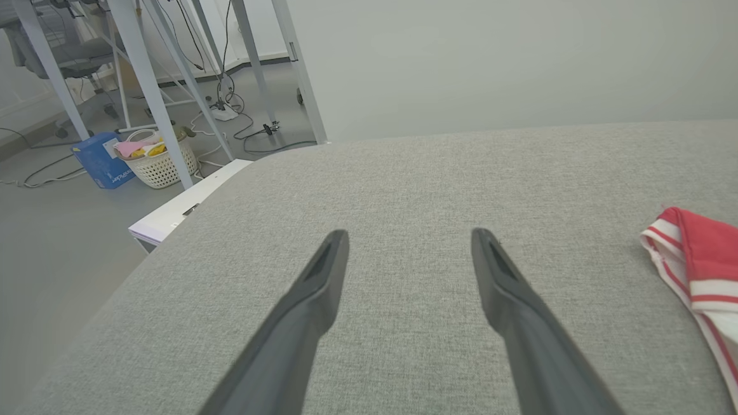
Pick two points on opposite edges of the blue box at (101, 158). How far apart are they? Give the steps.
Physical span ≈ 22.7 cm
Endpoints: (91, 136), (115, 187)
Span in the image = √((115 - 91)² + (187 - 136)²) = 56 px
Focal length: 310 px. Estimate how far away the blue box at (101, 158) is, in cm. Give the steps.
Distance = focal length · physical span / span in the image = 310 · 22.7 / 56 = 125.7 cm
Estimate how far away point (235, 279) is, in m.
0.25
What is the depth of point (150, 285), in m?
0.27
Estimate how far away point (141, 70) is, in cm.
82.6
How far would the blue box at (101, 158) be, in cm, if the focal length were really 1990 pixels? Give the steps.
Distance = focal length · physical span / span in the image = 1990 · 22.7 / 56 = 806.7 cm
